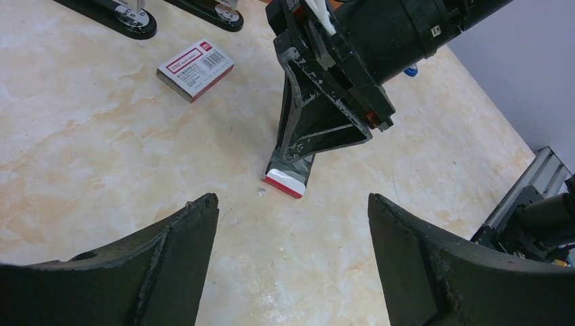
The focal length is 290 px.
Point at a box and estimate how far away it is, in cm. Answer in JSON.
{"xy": [190, 73], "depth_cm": 26.7}
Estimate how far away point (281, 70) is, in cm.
34.5
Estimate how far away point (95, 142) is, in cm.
21.3
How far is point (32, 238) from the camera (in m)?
0.17
